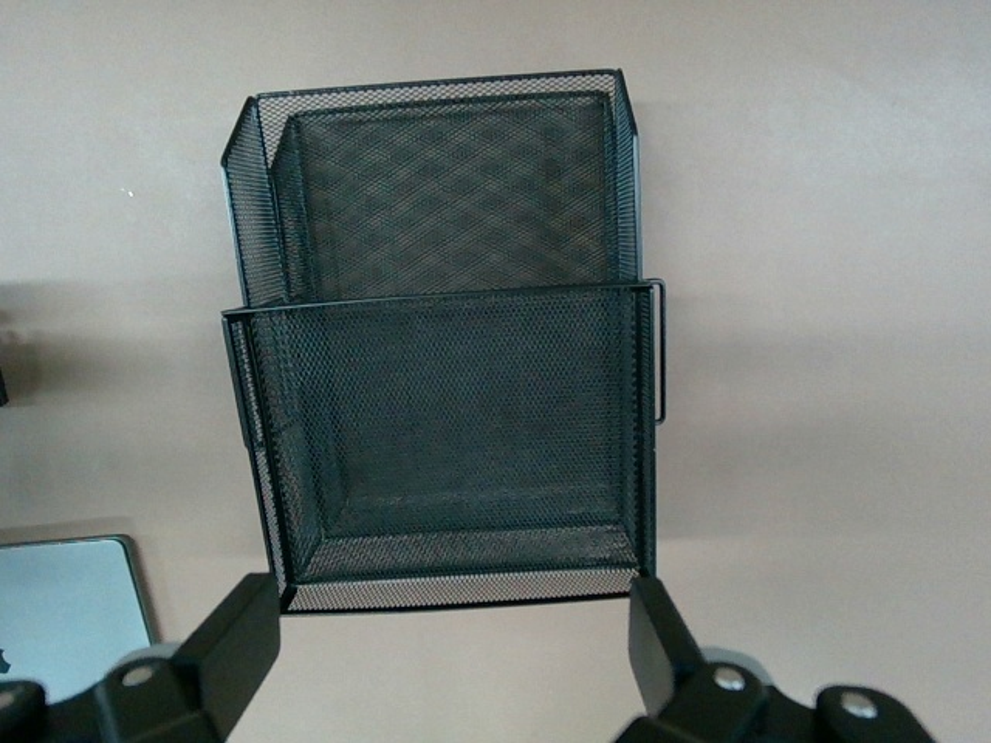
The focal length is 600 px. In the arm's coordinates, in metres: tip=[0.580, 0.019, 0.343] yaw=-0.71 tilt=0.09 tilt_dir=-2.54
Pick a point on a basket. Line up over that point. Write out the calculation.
Basket: pixel (452, 445)
Spot straight below the gripper: (491, 365)
Error right in the picture ~ -0.034 m
Error up in the picture ~ -0.070 m
Picture right, in the arm's axes = (cos(yaw), sin(yaw)) = (cos(-0.71), sin(-0.71)) = (0.758, -0.652)
Picture up, in the arm's axes = (-sin(yaw), cos(yaw)) = (0.652, 0.758)
Move = error right * picture right + error up * picture up = -0.034 * (0.758, -0.652) + (-0.070) * (0.652, 0.758) = (-0.071, -0.031) m
Goal = tip + move = (0.580, 0.019) + (-0.071, -0.031) = (0.509, -0.012) m
Distance to move = sqrt((-0.071)**2 + (-0.031)**2) = 0.077 m
Lined up already (within 0.02 m)? 0.077 >= 0.02, so no
